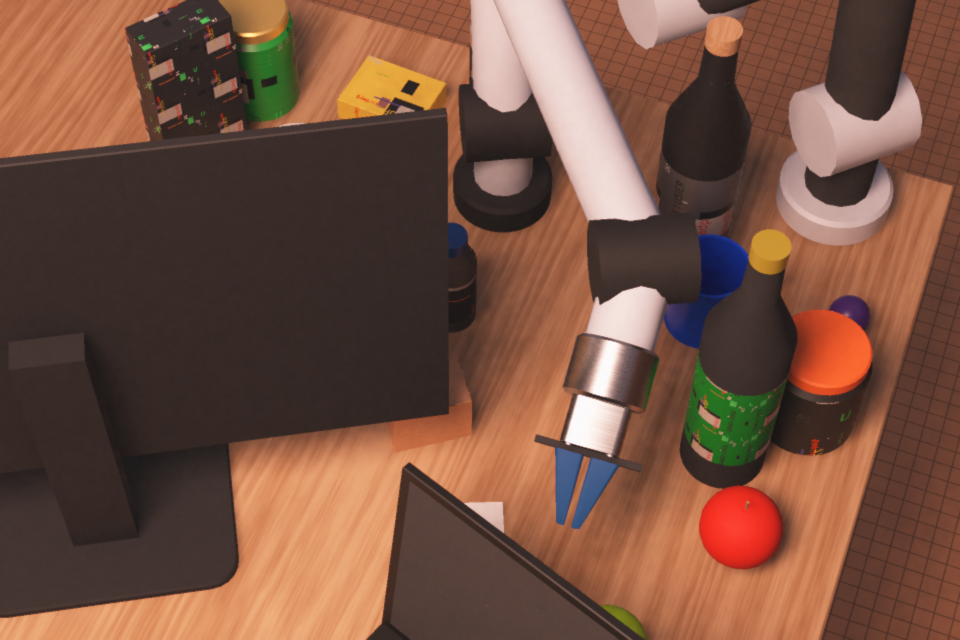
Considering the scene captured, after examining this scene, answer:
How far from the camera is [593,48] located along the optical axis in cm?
277.9

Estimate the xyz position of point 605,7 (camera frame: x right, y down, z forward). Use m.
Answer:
(0.202, -0.503, 2.833)

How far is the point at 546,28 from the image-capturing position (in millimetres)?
1477

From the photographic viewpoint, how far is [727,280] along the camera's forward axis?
1.651 m

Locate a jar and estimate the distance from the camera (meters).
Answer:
[265,57], 1.715 meters

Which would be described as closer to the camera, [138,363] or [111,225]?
[111,225]

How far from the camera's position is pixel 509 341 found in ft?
5.380

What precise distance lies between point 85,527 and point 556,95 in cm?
53.4

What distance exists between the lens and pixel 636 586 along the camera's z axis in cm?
149.4

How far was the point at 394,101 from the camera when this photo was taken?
1776mm

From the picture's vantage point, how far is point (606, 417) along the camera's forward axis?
4.543 ft

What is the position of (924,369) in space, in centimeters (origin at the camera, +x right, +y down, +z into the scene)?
(61.4, 6.8, 243.1)

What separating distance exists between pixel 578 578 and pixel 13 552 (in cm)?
48.1

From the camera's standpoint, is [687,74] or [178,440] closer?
[178,440]

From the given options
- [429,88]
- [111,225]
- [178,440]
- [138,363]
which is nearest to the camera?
[111,225]

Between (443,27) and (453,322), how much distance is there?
1.261 m

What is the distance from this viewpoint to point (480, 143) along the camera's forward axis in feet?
5.315

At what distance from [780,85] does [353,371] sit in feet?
4.951
